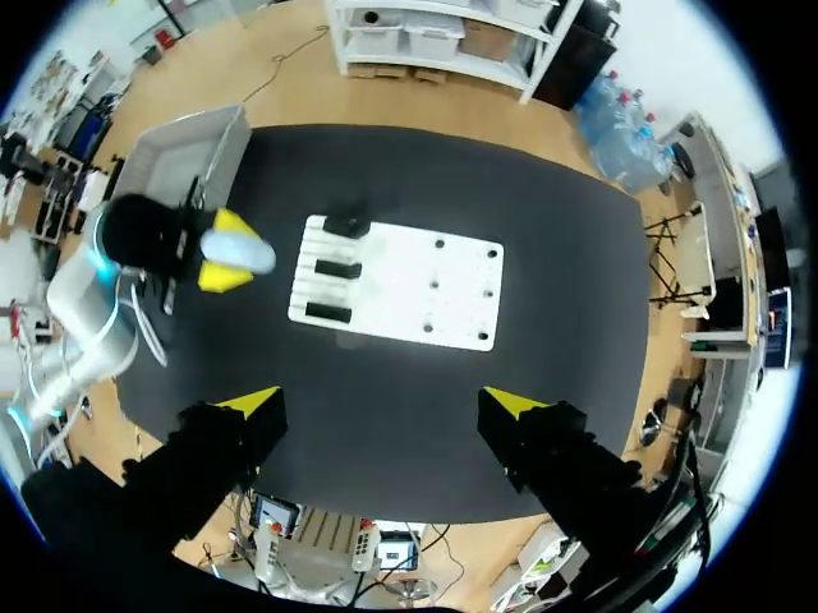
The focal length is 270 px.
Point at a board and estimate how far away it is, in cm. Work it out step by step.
Pixel: (407, 291)
Opposite edges: (297, 266), (499, 298)
Apparent size = sqrt((499 - 297)^2 + (298 - 266)^2) = 205 px
Actual size: about 29.5 cm
Depth = focal length * actual size / apparent size = 270 * 29.5 / 205 = 38.9 cm
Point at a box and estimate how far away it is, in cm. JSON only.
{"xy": [193, 150], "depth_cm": 40.2}
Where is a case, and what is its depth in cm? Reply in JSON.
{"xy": [252, 256], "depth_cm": 16.8}
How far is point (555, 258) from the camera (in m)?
0.38
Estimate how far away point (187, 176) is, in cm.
39.8
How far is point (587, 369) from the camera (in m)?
0.36
